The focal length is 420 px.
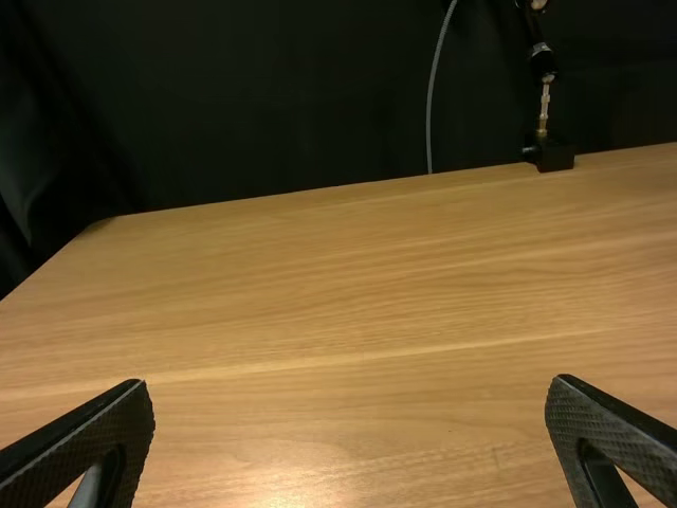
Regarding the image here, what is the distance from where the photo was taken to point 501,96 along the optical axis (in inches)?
24.87

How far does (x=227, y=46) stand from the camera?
0.59 metres

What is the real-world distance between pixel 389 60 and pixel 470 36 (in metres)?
0.12

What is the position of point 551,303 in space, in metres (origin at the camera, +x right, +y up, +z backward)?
(0.169, -0.042, -0.333)

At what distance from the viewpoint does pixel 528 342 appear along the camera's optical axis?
0.30m

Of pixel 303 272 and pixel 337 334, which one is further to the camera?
pixel 303 272

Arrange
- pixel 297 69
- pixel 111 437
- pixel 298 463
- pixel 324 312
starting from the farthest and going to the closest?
pixel 297 69
pixel 324 312
pixel 298 463
pixel 111 437

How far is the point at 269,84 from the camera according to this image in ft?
2.04

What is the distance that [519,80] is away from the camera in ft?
2.04

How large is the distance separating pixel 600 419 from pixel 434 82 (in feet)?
2.06

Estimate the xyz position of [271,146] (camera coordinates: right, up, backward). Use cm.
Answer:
(-11.4, 17.0, -66.7)

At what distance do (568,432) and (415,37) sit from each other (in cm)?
62.8

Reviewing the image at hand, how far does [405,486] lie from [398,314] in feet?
0.48

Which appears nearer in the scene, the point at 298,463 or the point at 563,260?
the point at 298,463

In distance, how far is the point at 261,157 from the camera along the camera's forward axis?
675 millimetres

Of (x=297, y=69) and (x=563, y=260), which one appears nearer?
(x=563, y=260)

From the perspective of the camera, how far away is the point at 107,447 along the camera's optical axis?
6.5 centimetres

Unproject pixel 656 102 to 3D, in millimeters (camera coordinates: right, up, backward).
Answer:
(485, 231, -632)

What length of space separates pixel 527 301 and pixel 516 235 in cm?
11.1

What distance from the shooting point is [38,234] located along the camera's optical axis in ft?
1.90

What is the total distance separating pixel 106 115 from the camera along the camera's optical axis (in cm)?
63.5

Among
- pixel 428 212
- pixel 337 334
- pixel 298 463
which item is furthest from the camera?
pixel 428 212

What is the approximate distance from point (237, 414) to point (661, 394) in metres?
0.27
